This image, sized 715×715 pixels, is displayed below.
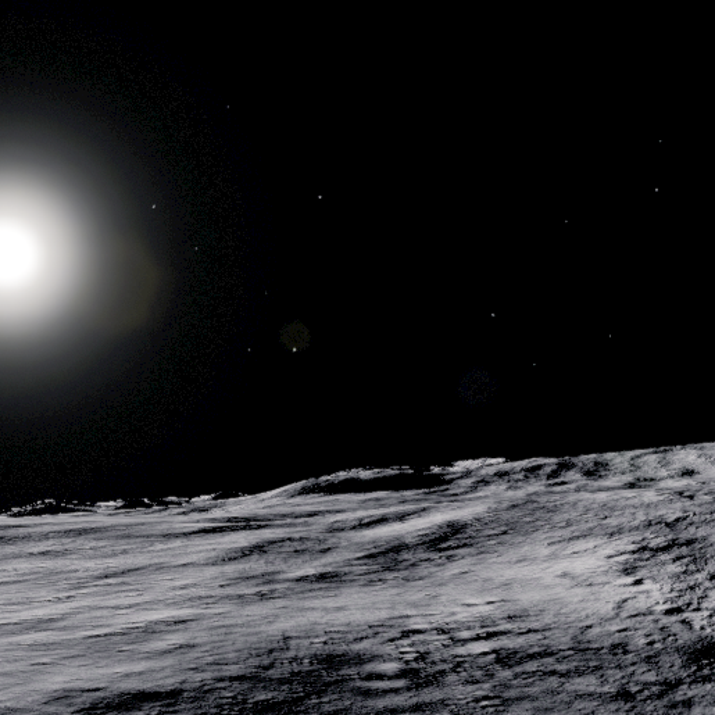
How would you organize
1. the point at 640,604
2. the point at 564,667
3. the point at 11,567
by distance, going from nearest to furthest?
the point at 564,667, the point at 640,604, the point at 11,567

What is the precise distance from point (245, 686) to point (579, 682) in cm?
972

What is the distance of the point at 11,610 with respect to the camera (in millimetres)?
22502

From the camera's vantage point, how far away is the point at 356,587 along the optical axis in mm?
25561

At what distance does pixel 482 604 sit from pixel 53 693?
16782 mm

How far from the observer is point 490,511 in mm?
54799

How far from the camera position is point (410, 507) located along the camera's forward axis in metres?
75.0

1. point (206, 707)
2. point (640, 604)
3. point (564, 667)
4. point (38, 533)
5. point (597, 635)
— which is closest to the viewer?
point (206, 707)

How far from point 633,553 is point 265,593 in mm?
24776

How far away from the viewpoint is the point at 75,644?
54.2 feet

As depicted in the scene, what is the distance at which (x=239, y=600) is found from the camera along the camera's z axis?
907 inches

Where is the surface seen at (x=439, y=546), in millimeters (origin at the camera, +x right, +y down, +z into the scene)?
(7294, 16918, 38648)

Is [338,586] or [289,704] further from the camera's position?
[338,586]

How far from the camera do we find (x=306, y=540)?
1862 inches

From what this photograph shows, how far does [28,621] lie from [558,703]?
21.5 meters

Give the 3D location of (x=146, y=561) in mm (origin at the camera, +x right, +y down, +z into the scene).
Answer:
(-17913, 17740, 38485)

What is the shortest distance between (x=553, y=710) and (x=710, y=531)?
31228 millimetres

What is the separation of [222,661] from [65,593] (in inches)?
699

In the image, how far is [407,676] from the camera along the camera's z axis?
13.4 m

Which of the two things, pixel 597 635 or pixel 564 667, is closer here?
pixel 564 667

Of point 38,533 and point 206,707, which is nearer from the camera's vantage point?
point 206,707

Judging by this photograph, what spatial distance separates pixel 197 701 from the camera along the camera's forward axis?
471 inches

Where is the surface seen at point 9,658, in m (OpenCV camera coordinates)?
(-11.44, 10.05, 14.99)
